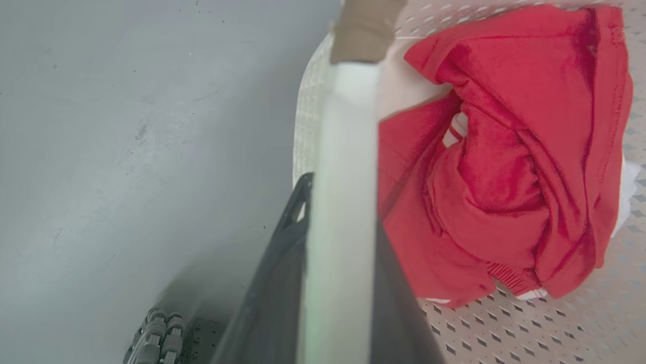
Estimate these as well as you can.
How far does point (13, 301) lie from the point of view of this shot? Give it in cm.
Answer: Roughly 39.6 cm.
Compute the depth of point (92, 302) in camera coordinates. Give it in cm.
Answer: Close to 42.0 cm.
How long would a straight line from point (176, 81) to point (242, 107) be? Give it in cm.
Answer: That's roughly 8.6 cm.
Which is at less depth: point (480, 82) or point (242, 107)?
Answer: Point (480, 82), by the look of it.
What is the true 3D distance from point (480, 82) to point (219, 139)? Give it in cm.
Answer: About 32.5 cm, straight-line.
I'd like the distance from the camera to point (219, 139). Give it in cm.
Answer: I'd say 41.3 cm.
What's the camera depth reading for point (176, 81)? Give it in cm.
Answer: Its depth is about 38.8 cm.
